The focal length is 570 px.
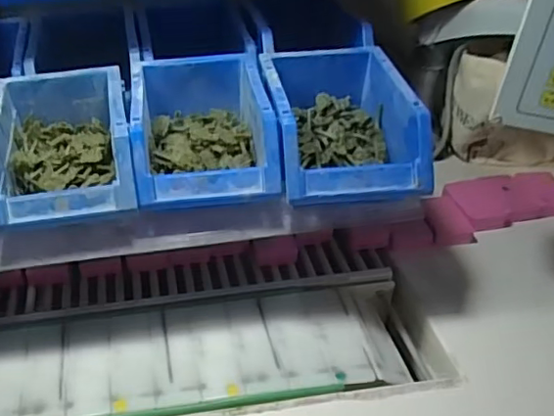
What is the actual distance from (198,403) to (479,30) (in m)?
0.533

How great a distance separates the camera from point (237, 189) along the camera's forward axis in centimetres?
47.8

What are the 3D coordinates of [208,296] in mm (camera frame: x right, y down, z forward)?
(-70, 91, 567)

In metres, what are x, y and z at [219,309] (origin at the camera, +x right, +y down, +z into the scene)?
(-0.057, 0.101, 0.546)

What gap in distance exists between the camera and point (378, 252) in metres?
0.637

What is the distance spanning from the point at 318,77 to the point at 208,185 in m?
0.204

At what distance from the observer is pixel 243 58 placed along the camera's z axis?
58.9 cm

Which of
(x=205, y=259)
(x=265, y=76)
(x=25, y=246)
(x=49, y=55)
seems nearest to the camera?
(x=25, y=246)

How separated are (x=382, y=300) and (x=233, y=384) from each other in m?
0.202

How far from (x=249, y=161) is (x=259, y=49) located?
0.160m

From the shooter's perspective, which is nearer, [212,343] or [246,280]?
[212,343]

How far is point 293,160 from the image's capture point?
0.482 m

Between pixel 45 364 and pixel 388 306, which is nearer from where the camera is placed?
pixel 45 364

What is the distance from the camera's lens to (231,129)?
1.812ft

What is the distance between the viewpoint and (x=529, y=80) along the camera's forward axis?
1.622ft

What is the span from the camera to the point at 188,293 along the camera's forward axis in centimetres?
57.3

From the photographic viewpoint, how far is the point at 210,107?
0.605 m

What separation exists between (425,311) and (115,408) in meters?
0.310

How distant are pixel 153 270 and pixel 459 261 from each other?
1.070ft

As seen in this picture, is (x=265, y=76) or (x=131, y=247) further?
(x=265, y=76)

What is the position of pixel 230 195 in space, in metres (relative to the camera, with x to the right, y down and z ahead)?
(-0.041, -0.010, 0.478)

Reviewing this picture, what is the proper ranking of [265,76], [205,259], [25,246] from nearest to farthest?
1. [25,246]
2. [265,76]
3. [205,259]

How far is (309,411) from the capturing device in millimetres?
468
